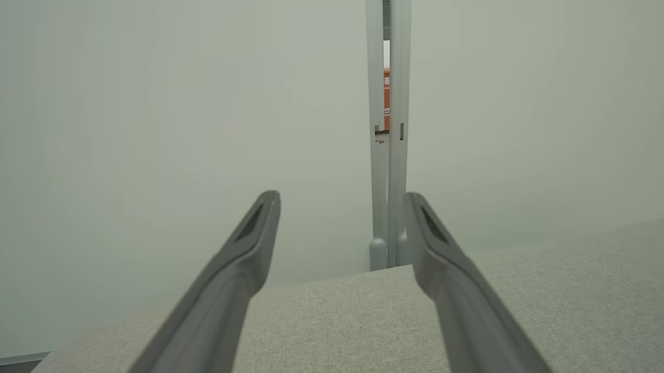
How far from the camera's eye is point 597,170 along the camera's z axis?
738mm

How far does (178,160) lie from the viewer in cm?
57.1

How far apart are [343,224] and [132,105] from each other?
1.499 feet

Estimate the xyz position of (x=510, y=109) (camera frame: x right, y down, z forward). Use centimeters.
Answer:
(37.3, -16.3, 64.2)

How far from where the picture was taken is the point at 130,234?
0.60 metres

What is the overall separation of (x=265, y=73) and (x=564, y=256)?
534 millimetres

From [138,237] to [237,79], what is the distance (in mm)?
371

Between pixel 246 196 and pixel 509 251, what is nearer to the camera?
pixel 509 251

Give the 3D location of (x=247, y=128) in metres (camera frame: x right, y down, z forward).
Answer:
(-0.156, -0.108, 0.572)

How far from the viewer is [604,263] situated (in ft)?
1.24

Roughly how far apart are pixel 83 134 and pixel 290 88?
1.222ft

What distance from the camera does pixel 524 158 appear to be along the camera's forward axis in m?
0.69

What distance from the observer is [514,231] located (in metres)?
0.76

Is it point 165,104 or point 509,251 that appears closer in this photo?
point 509,251

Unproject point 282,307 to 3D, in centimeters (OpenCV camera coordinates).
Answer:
(-5.7, 13.9, 35.5)

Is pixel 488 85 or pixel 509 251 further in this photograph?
pixel 488 85

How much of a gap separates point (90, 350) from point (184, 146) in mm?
347

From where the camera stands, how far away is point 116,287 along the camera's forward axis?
2.101 feet

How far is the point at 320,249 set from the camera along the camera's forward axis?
0.69m

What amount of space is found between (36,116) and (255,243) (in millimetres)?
656

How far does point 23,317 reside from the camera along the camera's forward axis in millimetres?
627

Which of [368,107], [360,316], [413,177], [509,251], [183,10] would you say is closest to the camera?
[360,316]

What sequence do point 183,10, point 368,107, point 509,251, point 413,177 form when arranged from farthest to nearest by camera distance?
1. point 413,177
2. point 368,107
3. point 183,10
4. point 509,251
